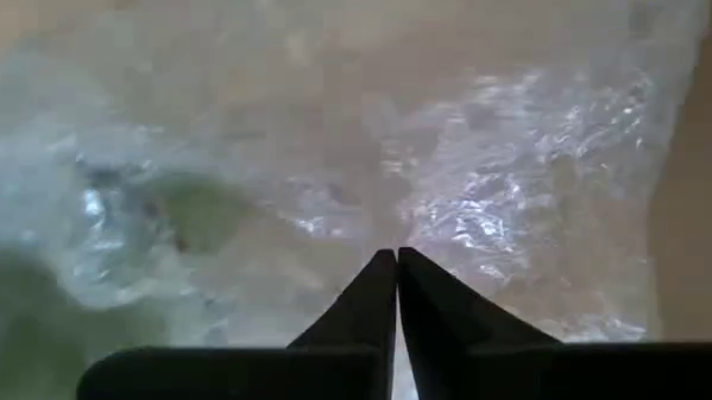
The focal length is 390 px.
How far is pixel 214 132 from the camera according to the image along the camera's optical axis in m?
0.171

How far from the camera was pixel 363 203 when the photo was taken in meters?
0.176

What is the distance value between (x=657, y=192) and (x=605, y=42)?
77mm

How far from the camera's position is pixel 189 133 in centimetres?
17.0

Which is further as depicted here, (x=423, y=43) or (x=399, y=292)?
(x=423, y=43)

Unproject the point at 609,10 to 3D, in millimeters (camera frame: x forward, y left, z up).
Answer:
(171, -114, 85)

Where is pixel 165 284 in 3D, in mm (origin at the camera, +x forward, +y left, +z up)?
(177, 87, -39)

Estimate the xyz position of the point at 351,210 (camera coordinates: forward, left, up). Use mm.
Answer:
(176, 2, -5)

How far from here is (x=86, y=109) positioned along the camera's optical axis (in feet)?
0.548

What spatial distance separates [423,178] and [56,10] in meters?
0.170

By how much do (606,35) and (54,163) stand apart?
252 mm

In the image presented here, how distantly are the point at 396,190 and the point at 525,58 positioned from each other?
3.26 inches

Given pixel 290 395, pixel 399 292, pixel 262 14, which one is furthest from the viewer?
pixel 262 14

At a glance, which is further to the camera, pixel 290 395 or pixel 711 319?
pixel 711 319

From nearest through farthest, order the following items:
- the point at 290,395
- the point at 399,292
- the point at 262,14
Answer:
the point at 290,395 → the point at 399,292 → the point at 262,14

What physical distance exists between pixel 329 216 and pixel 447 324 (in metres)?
0.117

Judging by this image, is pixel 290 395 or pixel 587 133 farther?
pixel 587 133

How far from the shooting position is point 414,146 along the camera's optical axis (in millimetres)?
175

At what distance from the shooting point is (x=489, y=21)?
16.9 cm

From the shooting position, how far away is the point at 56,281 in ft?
0.569

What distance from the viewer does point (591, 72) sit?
6.88 inches

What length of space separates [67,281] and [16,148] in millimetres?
62

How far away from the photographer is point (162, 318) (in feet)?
0.584
